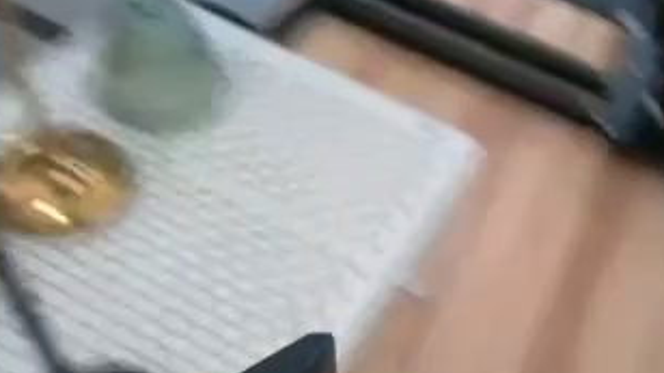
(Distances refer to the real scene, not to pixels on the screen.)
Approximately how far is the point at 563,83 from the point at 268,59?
37.4 centimetres

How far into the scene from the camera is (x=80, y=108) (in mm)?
408

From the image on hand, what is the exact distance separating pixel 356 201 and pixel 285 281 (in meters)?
0.063

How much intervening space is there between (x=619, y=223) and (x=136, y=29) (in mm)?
427

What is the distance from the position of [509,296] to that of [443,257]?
62 mm

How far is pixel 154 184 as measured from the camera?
1.241 feet

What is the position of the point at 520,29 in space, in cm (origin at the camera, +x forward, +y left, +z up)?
(77.2, -21.1, 17.6)

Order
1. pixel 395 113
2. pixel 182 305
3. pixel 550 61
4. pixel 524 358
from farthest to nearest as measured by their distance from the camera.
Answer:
pixel 550 61, pixel 524 358, pixel 395 113, pixel 182 305

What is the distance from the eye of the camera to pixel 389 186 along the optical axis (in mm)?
388

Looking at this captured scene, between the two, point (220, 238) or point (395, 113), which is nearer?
point (220, 238)

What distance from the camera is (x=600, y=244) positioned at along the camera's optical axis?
1.885 feet

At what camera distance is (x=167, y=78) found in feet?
1.294

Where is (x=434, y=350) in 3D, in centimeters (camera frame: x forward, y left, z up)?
(49.8, -7.4, -11.9)

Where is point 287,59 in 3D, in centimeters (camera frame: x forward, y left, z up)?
(44.9, 2.5, 7.7)

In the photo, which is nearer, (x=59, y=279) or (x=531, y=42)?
(x=59, y=279)

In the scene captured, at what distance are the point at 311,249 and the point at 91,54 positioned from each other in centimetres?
18.1

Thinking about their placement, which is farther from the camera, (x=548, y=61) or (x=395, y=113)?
(x=548, y=61)

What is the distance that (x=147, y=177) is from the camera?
381 millimetres

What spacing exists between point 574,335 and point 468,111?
0.830 ft

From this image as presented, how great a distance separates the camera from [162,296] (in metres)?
0.334

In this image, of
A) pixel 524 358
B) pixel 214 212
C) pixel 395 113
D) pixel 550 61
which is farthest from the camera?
pixel 550 61

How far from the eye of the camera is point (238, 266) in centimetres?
34.7

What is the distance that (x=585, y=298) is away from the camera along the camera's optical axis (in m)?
0.536
